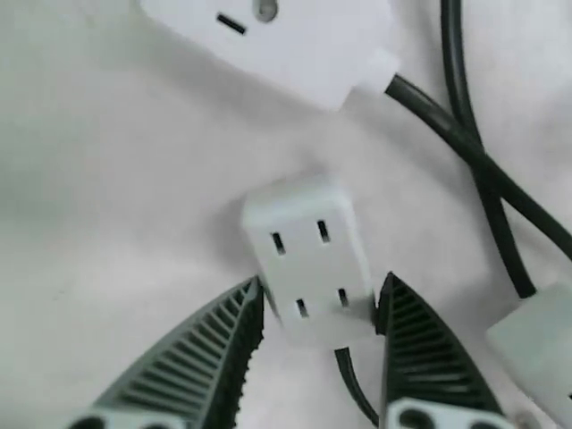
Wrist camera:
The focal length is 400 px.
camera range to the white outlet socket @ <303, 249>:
0.113 meters.
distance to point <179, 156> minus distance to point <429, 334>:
0.032 meters.
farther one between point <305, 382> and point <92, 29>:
Point <305, 382>.
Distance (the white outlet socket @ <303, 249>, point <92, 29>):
0.083 meters.
